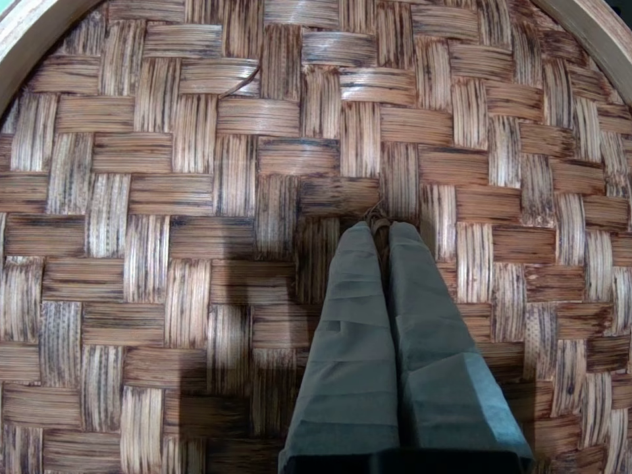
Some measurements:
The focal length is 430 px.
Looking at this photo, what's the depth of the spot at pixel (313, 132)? Maybe 127 millimeters.
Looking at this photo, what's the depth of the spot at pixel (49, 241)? Maybe 124 millimeters.
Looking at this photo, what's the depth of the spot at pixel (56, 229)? Maybe 124 millimeters.
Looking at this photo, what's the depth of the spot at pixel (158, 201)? Maybe 124 millimeters.
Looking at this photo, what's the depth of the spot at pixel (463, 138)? Maybe 130 millimeters.
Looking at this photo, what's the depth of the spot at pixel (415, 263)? Maybe 105 millimeters.
